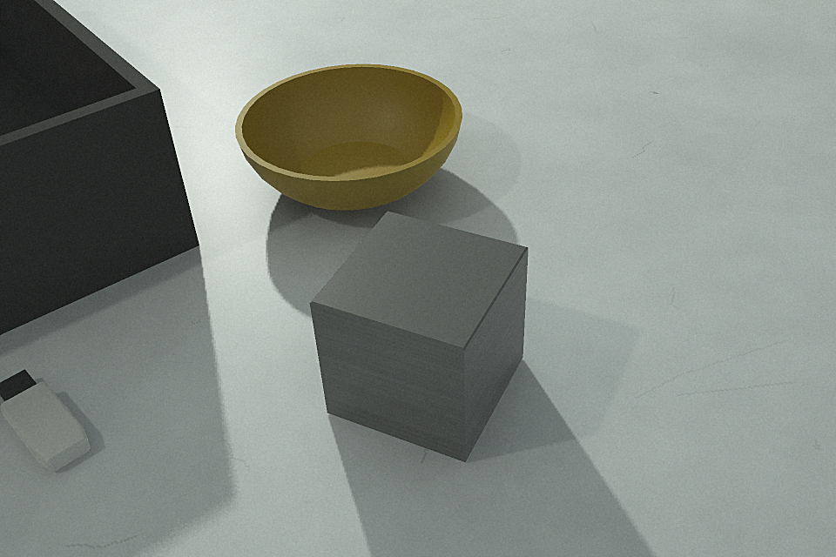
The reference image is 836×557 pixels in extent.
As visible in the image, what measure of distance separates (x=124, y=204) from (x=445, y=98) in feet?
0.495

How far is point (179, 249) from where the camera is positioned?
1.252ft

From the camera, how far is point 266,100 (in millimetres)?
420

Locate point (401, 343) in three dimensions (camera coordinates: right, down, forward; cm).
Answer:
(-0.5, 1.9, 27.0)

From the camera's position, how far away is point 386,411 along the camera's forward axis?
294mm

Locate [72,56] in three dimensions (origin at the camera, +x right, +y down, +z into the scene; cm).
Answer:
(-15.2, -9.8, 39.6)

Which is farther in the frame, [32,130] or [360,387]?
[32,130]

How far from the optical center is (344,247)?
38.2 centimetres

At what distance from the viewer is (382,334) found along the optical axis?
0.271 meters

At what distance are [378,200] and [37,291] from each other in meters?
0.139

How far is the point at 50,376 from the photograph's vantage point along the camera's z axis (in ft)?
1.084

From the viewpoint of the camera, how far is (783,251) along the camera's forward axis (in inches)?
14.49

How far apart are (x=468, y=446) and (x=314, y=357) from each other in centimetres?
7.3

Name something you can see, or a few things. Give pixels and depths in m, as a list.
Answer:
- bowl (349,134): 0.440 m

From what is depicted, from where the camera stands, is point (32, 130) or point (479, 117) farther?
point (479, 117)

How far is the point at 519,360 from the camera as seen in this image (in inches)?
12.74

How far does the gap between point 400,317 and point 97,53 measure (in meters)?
0.186
